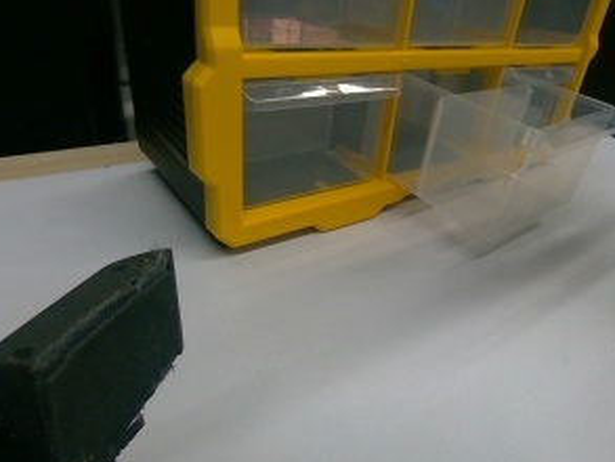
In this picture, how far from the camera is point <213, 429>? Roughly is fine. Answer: Estimated at 8 in.
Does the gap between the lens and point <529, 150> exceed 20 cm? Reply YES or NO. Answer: YES
